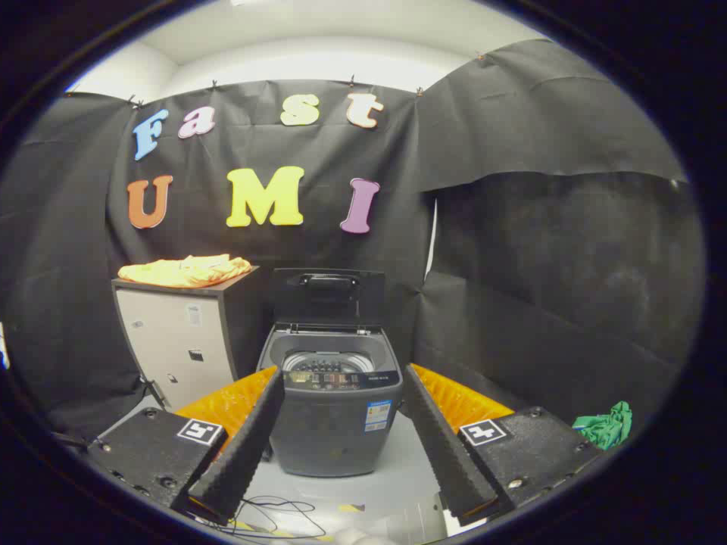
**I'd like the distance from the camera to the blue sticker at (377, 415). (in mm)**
The depth is 579 millimeters.

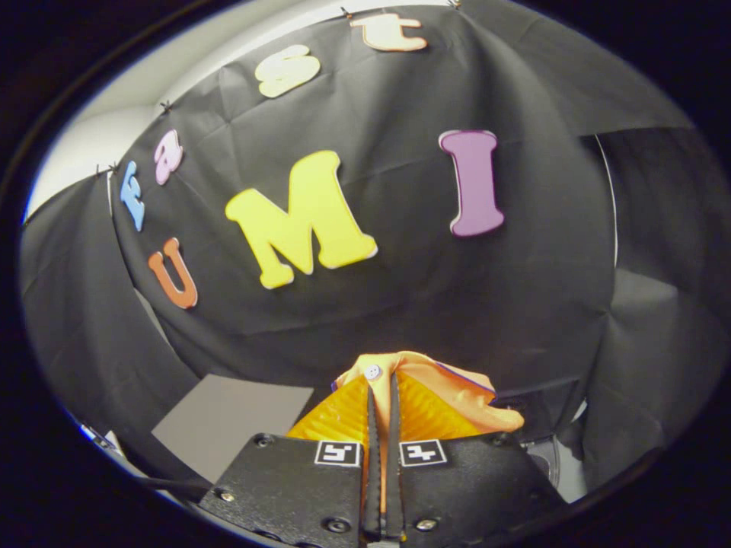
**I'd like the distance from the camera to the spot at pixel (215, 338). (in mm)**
The depth is 854 millimeters.

